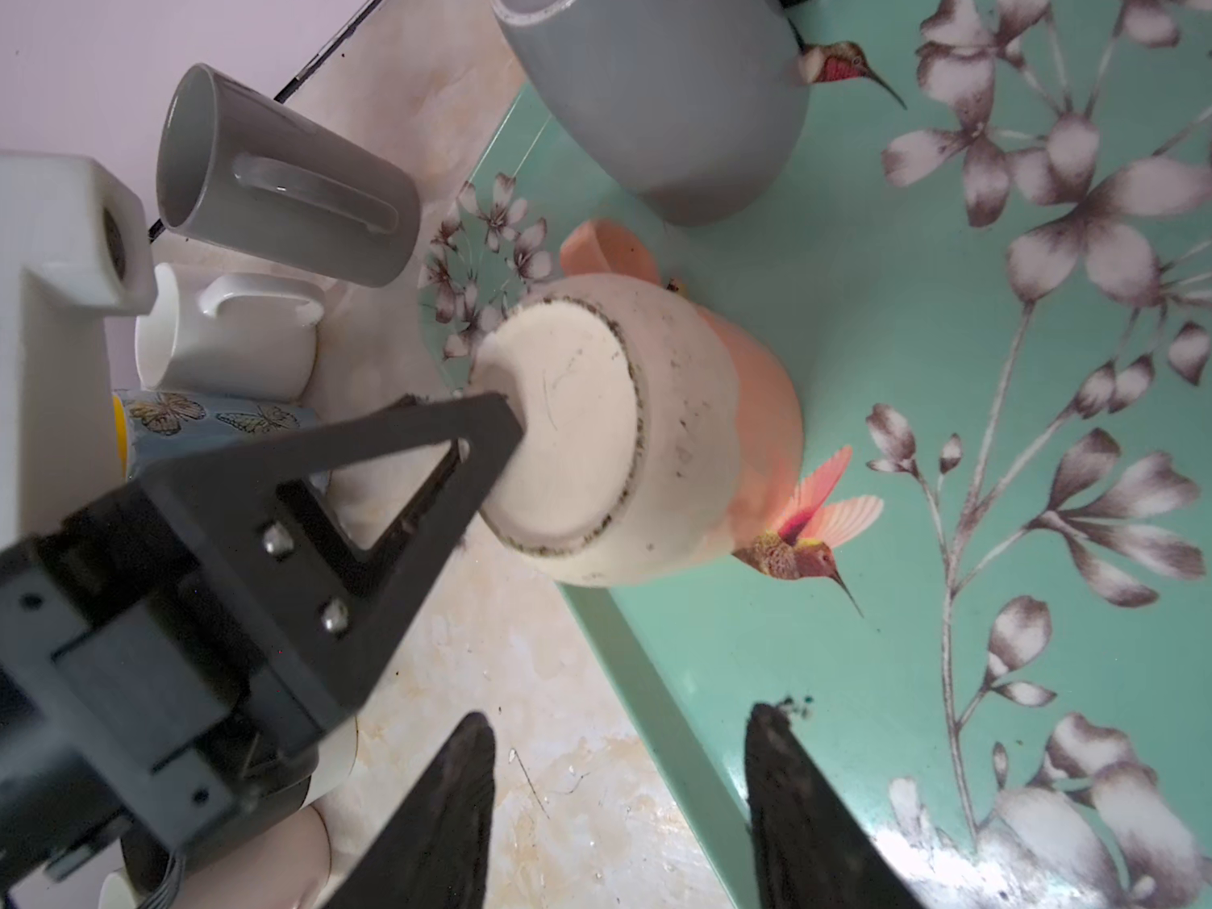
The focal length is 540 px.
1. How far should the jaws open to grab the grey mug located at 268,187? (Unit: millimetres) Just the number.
74
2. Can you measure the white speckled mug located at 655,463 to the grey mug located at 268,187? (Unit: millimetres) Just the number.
245
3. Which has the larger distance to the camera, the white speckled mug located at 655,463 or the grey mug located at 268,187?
grey mug
